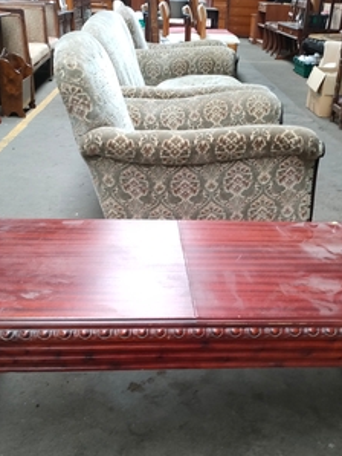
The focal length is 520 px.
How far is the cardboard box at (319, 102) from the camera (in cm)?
488.7
